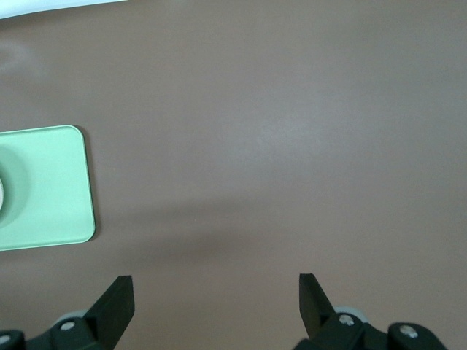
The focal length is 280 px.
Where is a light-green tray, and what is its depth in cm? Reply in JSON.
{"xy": [46, 211], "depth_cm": 63.8}
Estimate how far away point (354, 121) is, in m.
0.614
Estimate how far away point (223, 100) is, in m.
0.620
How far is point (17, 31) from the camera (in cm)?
62.5
